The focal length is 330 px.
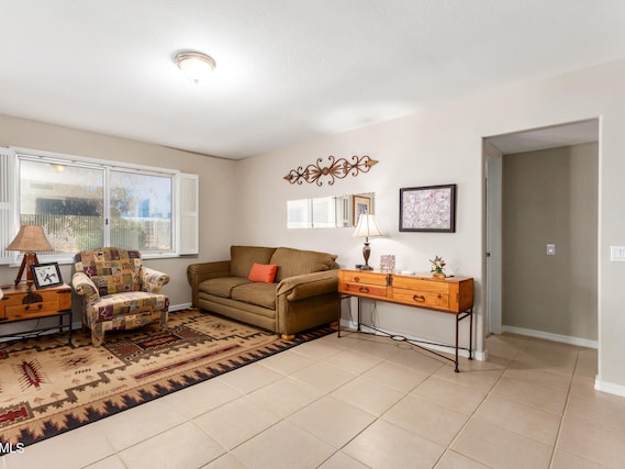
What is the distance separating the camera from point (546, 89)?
2.84m

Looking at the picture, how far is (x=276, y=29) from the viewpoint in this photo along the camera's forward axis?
2.11 meters

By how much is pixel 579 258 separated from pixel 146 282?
16.8 feet

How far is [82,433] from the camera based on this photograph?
1893 millimetres

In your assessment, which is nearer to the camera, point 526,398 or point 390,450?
point 390,450

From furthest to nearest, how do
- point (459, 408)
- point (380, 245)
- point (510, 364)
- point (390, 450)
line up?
1. point (380, 245)
2. point (510, 364)
3. point (459, 408)
4. point (390, 450)

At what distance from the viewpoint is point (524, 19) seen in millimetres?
2062

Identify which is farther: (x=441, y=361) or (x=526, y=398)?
(x=441, y=361)

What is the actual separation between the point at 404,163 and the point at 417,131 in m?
0.36

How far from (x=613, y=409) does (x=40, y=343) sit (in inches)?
201

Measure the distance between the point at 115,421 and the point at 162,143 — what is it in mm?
3813

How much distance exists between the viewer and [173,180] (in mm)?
5000

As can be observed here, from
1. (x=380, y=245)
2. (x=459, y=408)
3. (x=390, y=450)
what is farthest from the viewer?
(x=380, y=245)

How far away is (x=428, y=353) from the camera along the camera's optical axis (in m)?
3.35

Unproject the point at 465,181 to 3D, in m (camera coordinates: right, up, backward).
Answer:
(1.49, 0.52, -3.28)

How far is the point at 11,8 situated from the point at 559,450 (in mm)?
4026

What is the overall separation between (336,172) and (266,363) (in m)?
2.52

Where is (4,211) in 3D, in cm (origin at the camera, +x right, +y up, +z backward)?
(-335, 25, -341)

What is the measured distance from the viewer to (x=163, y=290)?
481 cm

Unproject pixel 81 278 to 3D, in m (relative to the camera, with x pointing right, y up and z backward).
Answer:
(-2.56, -0.49, -3.52)

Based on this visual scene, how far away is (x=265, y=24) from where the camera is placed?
2.06 m

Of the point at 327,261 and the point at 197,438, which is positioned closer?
the point at 197,438

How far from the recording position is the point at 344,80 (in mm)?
2844
